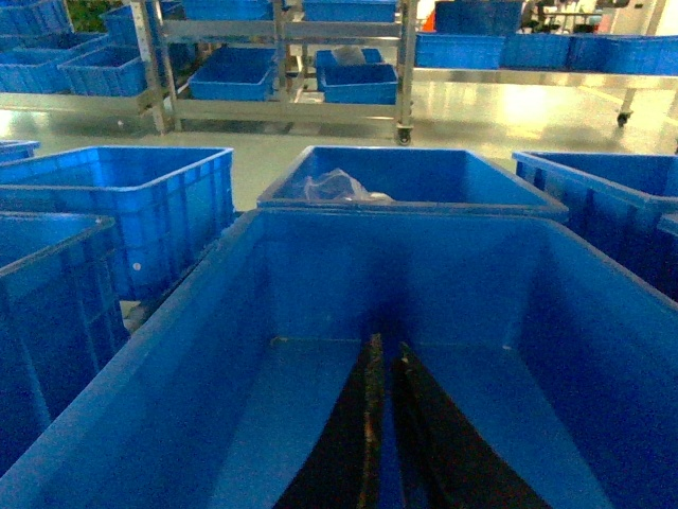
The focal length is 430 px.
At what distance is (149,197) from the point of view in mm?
574

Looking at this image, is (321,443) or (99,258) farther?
(99,258)

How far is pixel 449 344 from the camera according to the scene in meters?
0.504

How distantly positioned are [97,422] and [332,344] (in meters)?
0.337

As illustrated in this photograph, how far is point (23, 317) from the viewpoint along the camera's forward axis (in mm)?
321

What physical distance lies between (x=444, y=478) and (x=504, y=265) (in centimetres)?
42.7

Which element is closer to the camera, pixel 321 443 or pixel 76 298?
pixel 321 443

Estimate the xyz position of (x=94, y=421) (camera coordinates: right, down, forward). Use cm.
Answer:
(-10.4, 6.4, 17.5)

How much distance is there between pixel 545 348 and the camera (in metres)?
0.426

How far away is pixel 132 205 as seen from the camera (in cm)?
54.8

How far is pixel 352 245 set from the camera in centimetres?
46.6

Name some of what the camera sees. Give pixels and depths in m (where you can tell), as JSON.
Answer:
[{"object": "ribbed crate", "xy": [128, 203], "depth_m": 0.545}, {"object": "clear plastic bag", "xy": [337, 188]}, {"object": "blue bin", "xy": [160, 351], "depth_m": 0.232}]

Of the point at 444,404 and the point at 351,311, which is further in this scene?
the point at 351,311

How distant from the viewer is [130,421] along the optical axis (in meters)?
0.202

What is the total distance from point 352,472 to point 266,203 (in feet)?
1.441

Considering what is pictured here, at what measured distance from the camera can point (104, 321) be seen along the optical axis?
41.9cm

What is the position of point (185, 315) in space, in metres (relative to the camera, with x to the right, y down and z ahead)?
(-0.101, 0.031, 0.268)

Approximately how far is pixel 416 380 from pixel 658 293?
0.935 feet
